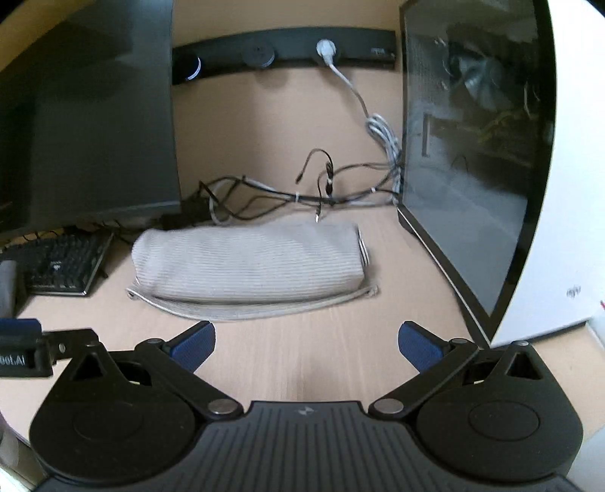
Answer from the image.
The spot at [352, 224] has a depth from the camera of 355 millimeters.
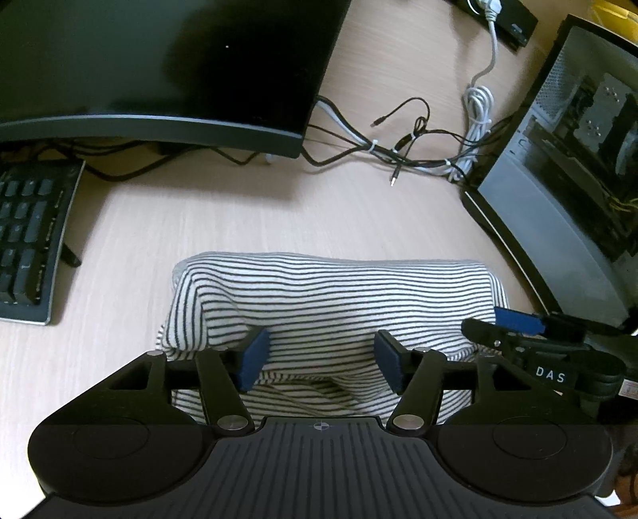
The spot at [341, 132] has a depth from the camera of 387 millimeters.
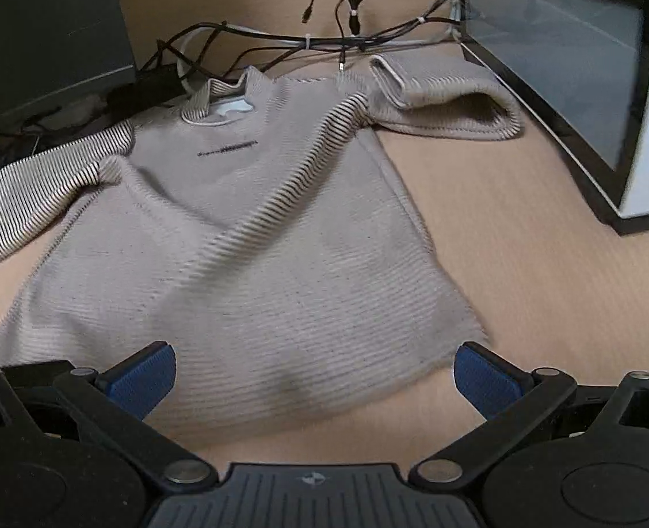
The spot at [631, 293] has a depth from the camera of 215 millimeters.
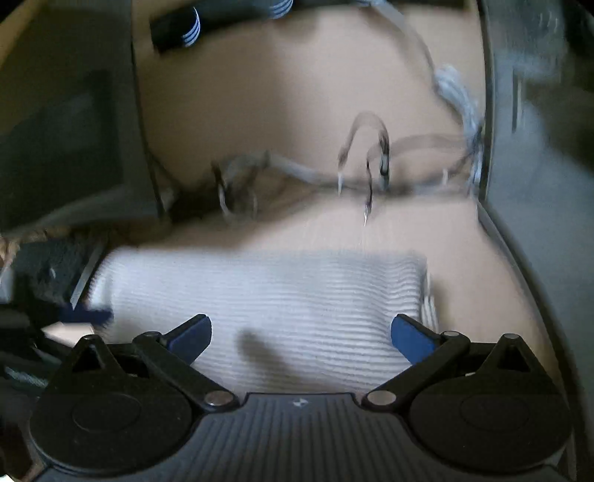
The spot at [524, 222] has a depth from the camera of 198 millimeters.
